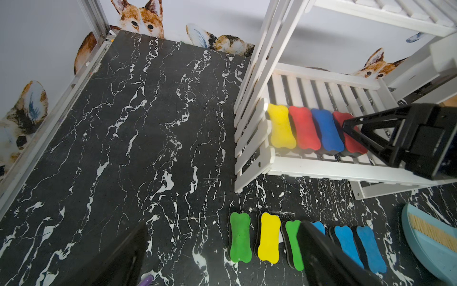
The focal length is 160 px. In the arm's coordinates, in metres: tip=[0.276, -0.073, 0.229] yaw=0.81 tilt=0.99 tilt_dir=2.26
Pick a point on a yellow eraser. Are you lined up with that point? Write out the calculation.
Yellow eraser: at (283, 139)
Where the gripper would land if lowered vertically: (200, 233)
Offset right in the image: about 0.097 m
Offset up in the image: about 0.106 m
Image right, in the arm's axes = (cos(yaw), sin(yaw)) = (cos(0.81), sin(0.81)) = (0.689, 0.724)
Image up, in the arm's axes = (-sin(yaw), cos(yaw)) = (-0.724, 0.689)
Move = offset right * image right + offset up * image up = 0.097 * (0.689, 0.724) + 0.106 * (-0.724, 0.689) = (-0.010, 0.143) m
New position = tip + move = (0.276, -0.073) + (-0.010, 0.143) = (0.266, 0.070) m
Distance to move = sqrt((-0.010)^2 + 0.143^2) = 0.143 m
Lined up (within 0.02 m)? 0.143 >= 0.02, so no
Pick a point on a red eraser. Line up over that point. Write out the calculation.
Red eraser: at (308, 142)
Where the gripper would land if lowered vertically: (200, 233)
Offset right in the image: about 0.134 m
Offset up in the image: about 0.104 m
Image right, in the arm's axes = (cos(yaw), sin(yaw)) = (cos(0.81), sin(0.81)) = (0.689, 0.724)
Image up, in the arm's axes = (-sin(yaw), cos(yaw)) = (-0.724, 0.689)
Move = offset right * image right + offset up * image up = 0.134 * (0.689, 0.724) + 0.104 * (-0.724, 0.689) = (0.017, 0.169) m
New position = tip + move = (0.276, -0.073) + (0.017, 0.169) = (0.293, 0.096) m
Distance to move = sqrt(0.017^2 + 0.169^2) = 0.170 m
Lined up to begin with (within 0.02 m)? 0.170 >= 0.02, so no
